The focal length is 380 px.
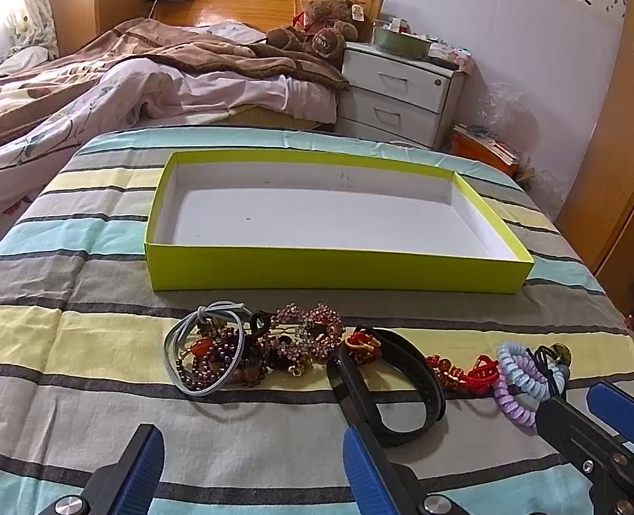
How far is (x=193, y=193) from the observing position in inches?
12.25

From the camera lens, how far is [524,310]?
0.880ft

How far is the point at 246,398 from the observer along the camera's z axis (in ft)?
0.555

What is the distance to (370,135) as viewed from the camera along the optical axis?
4.535ft

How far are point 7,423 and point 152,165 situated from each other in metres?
0.292

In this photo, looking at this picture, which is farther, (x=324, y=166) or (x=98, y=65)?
(x=98, y=65)

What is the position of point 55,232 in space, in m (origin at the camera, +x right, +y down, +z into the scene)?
(-0.200, -0.029, 0.242)

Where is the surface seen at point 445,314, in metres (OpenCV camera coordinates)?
(0.088, 0.035, 0.244)

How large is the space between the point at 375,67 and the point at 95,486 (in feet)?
4.607

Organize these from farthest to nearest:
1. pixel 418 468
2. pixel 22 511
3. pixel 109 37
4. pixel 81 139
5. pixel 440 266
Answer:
1. pixel 109 37
2. pixel 81 139
3. pixel 440 266
4. pixel 418 468
5. pixel 22 511

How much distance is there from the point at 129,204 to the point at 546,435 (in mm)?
325

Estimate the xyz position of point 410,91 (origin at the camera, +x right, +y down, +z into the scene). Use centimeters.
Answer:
(34.1, -59.5, 121.9)

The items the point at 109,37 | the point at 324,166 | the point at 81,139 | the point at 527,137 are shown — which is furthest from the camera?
the point at 109,37

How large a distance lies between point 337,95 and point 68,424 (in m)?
1.405

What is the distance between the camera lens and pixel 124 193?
30.2 centimetres

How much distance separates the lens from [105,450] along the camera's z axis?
0.131 m

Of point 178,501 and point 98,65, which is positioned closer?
point 178,501

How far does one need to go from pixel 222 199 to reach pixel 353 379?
19.8cm

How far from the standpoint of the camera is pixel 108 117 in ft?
2.037

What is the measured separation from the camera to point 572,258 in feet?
1.187

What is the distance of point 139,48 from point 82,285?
1851 mm

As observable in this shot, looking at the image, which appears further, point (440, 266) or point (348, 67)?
point (348, 67)

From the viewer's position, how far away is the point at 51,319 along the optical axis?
0.177m
